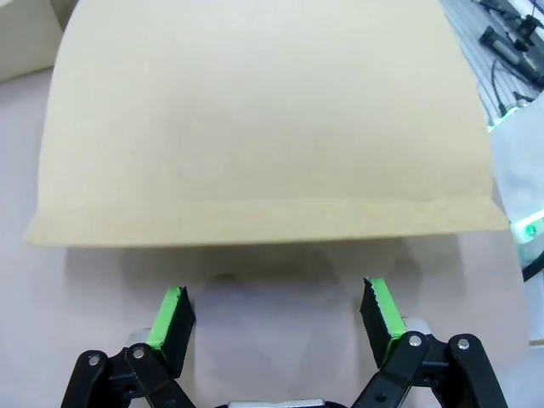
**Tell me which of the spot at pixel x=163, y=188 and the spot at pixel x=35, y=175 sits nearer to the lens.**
spot at pixel x=163, y=188

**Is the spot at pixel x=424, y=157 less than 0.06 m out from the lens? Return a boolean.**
false

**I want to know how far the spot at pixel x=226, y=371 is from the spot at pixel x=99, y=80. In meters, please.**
0.161

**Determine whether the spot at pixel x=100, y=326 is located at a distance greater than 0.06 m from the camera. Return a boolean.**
true

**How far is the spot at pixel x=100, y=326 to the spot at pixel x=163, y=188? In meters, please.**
0.090

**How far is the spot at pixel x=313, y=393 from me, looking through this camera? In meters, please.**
0.139

